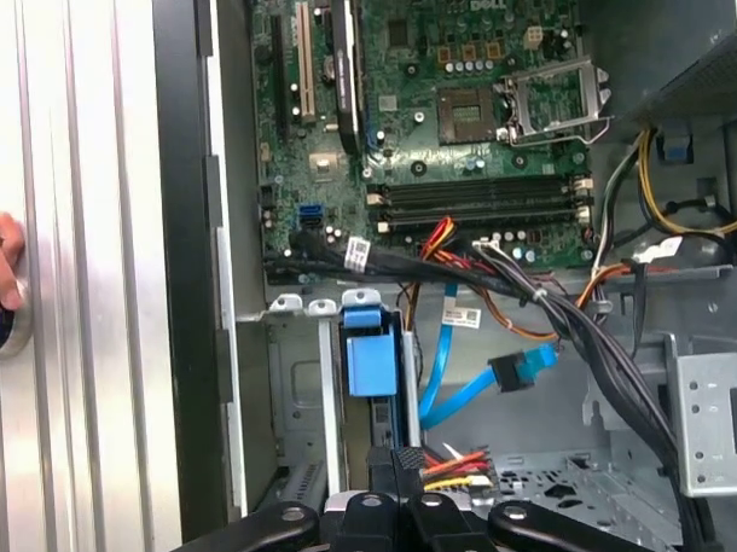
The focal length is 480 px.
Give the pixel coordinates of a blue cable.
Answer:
[510,371]

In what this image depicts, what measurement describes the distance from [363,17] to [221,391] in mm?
302

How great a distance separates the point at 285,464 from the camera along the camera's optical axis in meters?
0.365

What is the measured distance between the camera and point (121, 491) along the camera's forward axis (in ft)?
1.224

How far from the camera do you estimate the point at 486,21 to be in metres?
0.359

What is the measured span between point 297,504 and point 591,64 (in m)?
0.344

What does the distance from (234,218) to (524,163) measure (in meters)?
0.212

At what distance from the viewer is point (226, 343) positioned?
20.6 centimetres

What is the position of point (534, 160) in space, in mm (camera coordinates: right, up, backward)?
(123, 86, -357)

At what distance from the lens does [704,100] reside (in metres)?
0.295

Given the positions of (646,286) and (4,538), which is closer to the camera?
(646,286)

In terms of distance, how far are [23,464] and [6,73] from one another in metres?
0.321

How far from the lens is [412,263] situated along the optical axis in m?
0.282

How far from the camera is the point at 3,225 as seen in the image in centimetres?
37.3

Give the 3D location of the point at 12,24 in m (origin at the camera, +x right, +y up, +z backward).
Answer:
(-0.294, 0.208, -0.393)

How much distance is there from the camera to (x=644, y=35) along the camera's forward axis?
0.947ft

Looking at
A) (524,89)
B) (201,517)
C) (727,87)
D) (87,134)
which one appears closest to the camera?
(201,517)

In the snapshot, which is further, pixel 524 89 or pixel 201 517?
pixel 524 89
